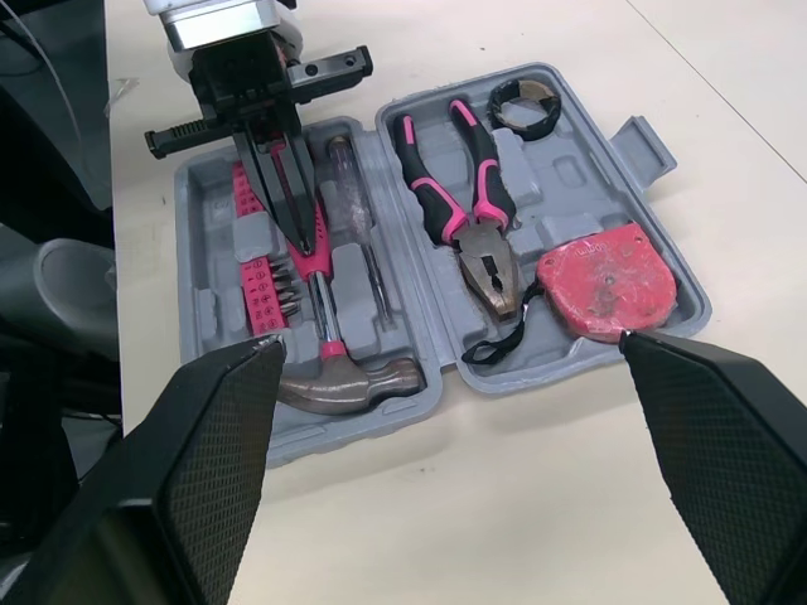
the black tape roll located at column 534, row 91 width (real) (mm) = 42
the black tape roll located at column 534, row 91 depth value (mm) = 311
